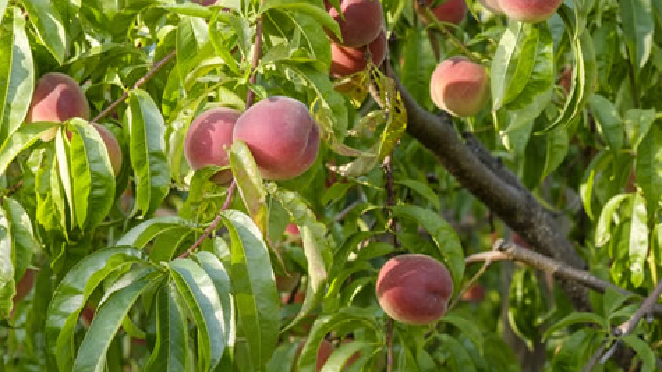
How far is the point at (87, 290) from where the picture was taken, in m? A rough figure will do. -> 1.2 m
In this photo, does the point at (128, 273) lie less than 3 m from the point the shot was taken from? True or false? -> true
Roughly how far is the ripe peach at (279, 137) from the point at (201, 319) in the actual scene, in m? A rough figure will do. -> 0.2 m
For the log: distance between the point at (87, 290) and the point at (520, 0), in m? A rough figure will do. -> 0.5 m
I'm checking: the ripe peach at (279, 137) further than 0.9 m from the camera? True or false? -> true
